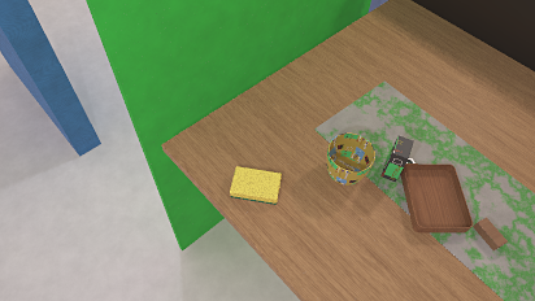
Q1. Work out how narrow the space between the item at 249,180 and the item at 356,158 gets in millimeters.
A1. 100

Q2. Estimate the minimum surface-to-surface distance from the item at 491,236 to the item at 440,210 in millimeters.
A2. 11

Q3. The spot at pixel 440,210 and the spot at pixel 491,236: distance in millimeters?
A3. 103

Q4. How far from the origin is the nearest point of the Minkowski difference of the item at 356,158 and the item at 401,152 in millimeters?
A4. 30

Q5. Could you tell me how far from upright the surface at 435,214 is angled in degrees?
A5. 90

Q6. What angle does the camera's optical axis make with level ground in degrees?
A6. 56

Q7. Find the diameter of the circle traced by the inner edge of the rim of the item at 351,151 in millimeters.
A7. 94

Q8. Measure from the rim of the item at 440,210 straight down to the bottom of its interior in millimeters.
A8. 24

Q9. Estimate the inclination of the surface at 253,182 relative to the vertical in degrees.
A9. 90

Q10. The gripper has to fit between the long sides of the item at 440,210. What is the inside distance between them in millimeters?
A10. 111

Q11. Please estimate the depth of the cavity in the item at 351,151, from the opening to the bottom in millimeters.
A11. 72

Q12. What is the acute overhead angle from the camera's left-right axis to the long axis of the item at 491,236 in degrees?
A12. 63

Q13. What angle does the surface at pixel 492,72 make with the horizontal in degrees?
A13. 0

